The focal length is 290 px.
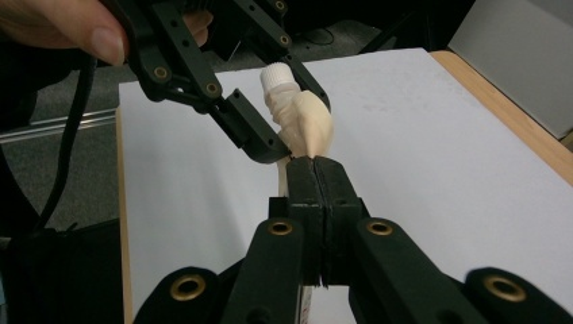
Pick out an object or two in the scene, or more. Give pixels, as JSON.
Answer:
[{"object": "pouch", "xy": [304, 124]}]

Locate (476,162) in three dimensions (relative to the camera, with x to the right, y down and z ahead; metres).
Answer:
(0.240, 0.001, 0.368)

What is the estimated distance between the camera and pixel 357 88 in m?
0.442

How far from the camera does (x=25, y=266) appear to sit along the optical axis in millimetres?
317

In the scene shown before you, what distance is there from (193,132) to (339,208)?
31.7cm

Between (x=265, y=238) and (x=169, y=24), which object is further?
(x=169, y=24)

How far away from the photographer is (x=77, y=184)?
3.526ft

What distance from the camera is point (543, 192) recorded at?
0.347 metres

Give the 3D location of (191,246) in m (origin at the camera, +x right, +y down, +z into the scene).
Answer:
(-0.089, 0.080, 0.275)

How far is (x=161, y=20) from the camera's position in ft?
0.438

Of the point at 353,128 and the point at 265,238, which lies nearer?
the point at 265,238

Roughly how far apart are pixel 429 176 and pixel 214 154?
0.256 m

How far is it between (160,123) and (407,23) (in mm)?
1401

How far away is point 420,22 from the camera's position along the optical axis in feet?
4.411

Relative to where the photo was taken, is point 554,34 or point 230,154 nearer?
point 230,154

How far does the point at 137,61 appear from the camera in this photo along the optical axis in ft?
0.424

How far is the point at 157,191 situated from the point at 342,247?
0.277 meters

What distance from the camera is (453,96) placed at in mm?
447
